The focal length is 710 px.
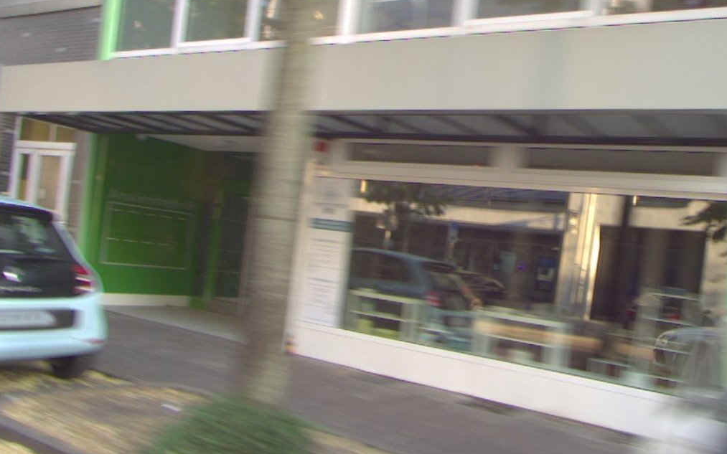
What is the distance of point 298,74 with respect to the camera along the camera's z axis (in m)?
4.39

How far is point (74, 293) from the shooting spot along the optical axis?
634 centimetres

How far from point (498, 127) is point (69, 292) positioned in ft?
13.5

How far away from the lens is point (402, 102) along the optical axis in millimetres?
6289

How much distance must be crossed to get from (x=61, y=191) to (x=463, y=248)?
7.49 meters

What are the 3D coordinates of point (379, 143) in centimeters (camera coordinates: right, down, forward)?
(20, -92, 819)

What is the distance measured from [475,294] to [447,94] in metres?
10.0

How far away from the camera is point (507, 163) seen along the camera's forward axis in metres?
7.13

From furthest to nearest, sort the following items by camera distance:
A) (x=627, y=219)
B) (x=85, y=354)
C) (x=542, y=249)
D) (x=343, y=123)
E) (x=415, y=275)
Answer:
(x=542, y=249)
(x=627, y=219)
(x=415, y=275)
(x=343, y=123)
(x=85, y=354)

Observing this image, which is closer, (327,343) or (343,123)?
(343,123)

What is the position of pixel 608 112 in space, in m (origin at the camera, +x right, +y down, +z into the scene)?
(1.83, -0.84, 5.17)

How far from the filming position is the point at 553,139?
259 inches

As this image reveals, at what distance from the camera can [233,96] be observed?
7643mm

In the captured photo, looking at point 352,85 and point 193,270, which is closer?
point 352,85

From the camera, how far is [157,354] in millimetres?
8166

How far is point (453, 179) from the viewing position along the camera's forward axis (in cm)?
749

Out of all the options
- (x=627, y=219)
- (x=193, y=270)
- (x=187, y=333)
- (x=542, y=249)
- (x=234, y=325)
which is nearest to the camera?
(x=187, y=333)

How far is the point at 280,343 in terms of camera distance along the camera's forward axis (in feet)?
14.4

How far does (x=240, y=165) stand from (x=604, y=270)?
596 inches

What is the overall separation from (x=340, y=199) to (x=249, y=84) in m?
1.72

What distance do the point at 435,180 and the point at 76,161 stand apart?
6749mm

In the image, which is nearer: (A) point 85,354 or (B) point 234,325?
(A) point 85,354

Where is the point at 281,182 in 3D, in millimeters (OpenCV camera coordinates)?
(-473, -250, 4379)
